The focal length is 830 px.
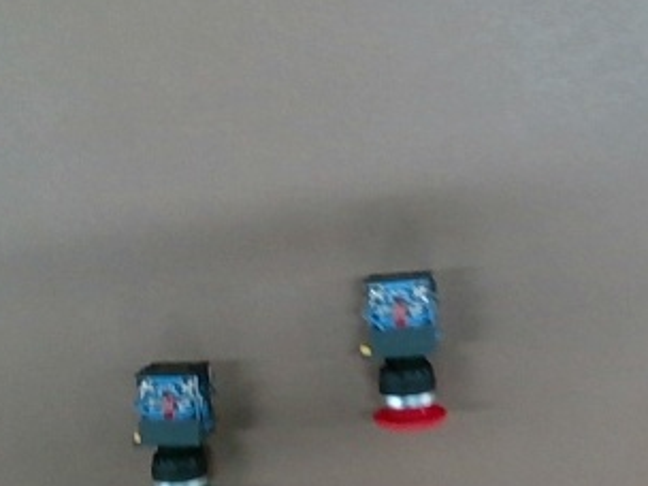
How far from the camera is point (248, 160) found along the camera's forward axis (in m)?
0.43

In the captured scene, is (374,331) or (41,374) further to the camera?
(41,374)

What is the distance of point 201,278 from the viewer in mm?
447

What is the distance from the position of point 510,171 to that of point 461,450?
15.1 centimetres

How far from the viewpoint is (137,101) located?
0.44 meters

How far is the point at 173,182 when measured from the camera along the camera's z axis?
441 millimetres

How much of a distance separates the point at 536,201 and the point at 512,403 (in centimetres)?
10.7

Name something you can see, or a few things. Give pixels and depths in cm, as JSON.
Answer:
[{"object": "green button", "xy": [171, 438], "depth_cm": 43.3}, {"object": "red button", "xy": [401, 352], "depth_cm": 40.3}]

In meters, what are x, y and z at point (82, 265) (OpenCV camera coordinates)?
(-0.128, 0.013, 0.458)

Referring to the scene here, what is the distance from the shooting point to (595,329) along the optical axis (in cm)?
41.0

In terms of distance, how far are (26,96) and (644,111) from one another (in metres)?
0.31

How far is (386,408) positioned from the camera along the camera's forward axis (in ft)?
1.37

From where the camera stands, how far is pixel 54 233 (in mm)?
458

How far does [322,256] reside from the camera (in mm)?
433

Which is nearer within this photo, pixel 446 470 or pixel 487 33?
pixel 487 33

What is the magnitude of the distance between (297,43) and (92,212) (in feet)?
0.46

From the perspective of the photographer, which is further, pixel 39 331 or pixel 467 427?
pixel 39 331

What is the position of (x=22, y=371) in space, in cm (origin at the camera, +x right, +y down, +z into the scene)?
(-16.7, 7.3, 47.4)
